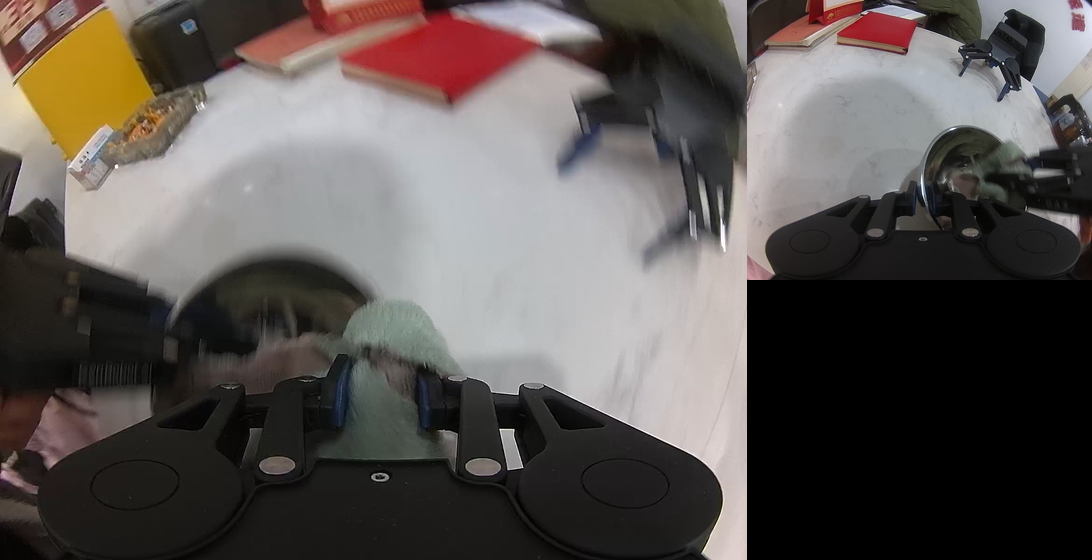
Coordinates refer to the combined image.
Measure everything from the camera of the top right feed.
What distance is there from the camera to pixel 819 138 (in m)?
0.175

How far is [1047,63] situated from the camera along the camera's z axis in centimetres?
139.4

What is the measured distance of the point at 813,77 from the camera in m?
0.214

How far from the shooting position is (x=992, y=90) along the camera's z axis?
0.358 meters

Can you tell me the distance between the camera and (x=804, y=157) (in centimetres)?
15.7

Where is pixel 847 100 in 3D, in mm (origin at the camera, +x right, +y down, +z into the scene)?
(-113, -71, 214)

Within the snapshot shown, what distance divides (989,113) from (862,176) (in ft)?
0.863

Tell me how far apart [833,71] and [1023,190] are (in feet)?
1.094

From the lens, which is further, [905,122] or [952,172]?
[905,122]

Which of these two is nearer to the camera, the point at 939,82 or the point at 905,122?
the point at 905,122

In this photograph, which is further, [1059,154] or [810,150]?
[810,150]

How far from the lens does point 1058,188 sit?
0.302 feet

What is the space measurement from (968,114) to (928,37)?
0.319 m

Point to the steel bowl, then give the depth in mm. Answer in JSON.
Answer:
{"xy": [953, 148], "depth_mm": 158}

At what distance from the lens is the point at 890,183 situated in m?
0.179

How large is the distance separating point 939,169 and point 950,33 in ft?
3.487

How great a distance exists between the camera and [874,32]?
300mm

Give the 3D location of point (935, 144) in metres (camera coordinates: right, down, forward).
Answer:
(0.012, -0.003, 0.144)
